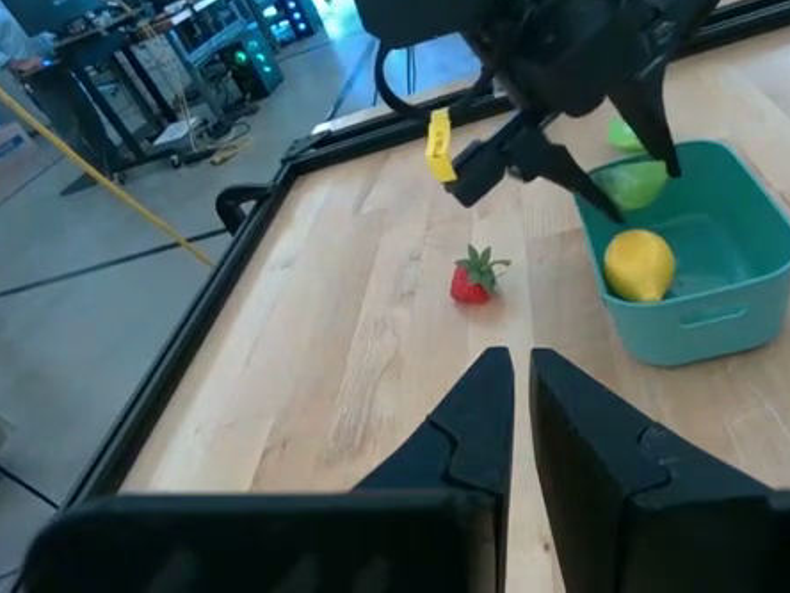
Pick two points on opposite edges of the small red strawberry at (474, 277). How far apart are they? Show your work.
Physical span ≈ 4.3 cm
Opposite edges: (461, 301), (490, 250)
Apparent span = √((490 - 461)² + (301 - 250)²) = 59 px
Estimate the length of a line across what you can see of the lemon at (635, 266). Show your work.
Physical span ≈ 4.1 cm
Opposite edges: (604, 266), (673, 266)
Apparent span = 673 - 604 = 69 px
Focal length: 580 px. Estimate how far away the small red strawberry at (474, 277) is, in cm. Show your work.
Distance = focal length × physical span / apparent span = 580 × 4.3 / 59 = 42.3 cm
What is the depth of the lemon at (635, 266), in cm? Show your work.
Distance = focal length × physical span / apparent span = 580 × 4.1 / 69 = 34.5 cm
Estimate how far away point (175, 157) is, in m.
3.795
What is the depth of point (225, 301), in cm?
55.6
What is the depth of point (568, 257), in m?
0.433
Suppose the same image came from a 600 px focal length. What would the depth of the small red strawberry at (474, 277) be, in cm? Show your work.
Distance = focal length × physical span / apparent span = 600 × 4.3 / 59 = 43.7 cm
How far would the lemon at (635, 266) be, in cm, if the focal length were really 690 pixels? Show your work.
Distance = focal length × physical span / apparent span = 690 × 4.1 / 69 = 41.0 cm
